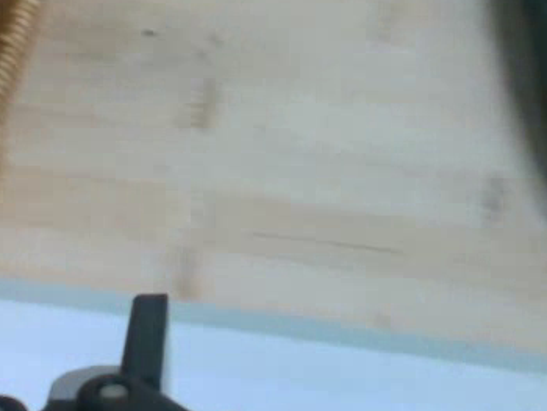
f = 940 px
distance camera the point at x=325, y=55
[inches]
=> 15.5 inches
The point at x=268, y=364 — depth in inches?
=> 15.1 inches
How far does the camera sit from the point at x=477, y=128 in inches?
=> 15.7 inches
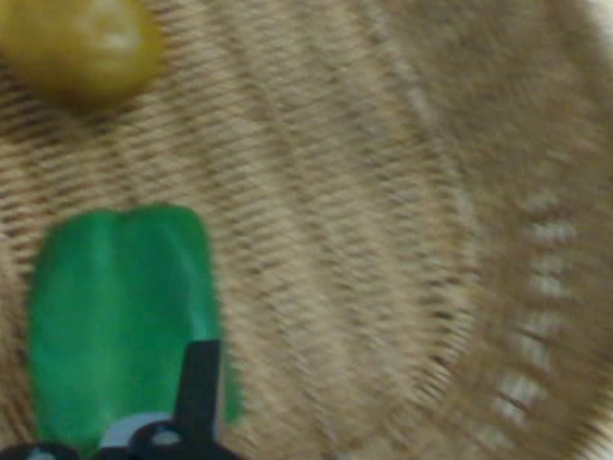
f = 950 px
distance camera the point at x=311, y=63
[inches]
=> 14.0 inches
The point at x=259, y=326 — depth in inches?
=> 13.5 inches
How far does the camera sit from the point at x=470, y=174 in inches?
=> 13.6 inches
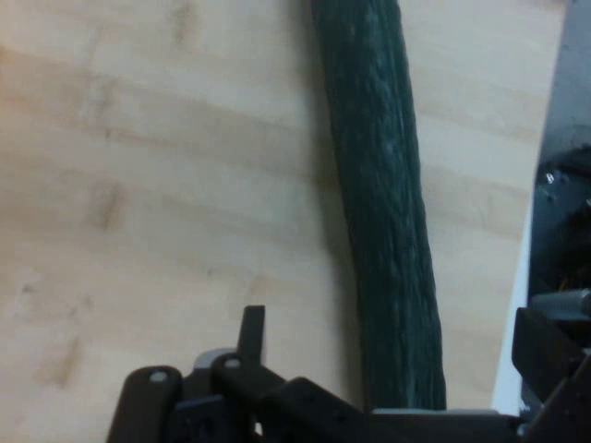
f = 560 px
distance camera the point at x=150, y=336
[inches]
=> 10.3 inches
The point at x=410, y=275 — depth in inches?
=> 9.4 inches
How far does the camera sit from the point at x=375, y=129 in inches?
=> 9.7 inches
